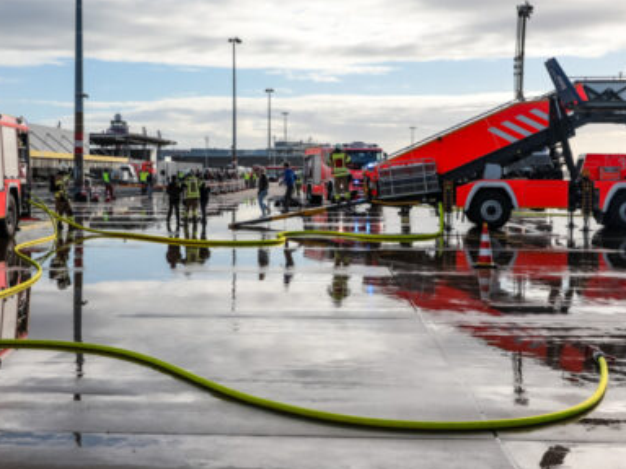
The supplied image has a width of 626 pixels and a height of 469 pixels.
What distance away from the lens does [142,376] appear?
20.2 ft

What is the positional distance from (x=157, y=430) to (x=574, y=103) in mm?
15722

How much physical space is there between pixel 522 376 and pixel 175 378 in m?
2.91

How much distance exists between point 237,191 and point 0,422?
5082 cm

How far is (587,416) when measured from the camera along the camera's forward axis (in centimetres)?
536

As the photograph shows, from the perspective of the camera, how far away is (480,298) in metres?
9.92

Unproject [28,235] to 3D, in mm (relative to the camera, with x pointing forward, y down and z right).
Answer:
(18884, 17, -7370)

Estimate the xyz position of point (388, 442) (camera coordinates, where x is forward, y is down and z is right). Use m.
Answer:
(4.84, 1.34, 0.49)

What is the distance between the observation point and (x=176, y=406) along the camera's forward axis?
5.46 metres

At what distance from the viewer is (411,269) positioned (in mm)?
12598

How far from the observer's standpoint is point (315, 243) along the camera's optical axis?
660 inches

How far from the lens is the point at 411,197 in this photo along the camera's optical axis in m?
20.9

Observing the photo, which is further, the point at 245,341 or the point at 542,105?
the point at 542,105

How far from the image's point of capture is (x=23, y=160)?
18962 mm

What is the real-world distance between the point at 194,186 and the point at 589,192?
11239 mm

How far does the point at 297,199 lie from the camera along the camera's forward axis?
34.9 metres

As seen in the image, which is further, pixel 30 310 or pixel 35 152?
pixel 35 152

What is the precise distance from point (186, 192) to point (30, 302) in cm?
1324

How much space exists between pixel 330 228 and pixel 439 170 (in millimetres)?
3475

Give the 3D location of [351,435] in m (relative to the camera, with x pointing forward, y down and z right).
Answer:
(4.94, 1.33, 0.25)

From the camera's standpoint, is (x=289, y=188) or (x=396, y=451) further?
(x=289, y=188)

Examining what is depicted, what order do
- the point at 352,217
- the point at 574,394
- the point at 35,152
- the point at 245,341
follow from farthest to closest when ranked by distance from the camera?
1. the point at 35,152
2. the point at 352,217
3. the point at 245,341
4. the point at 574,394

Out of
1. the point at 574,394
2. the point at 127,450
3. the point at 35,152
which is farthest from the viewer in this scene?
the point at 35,152
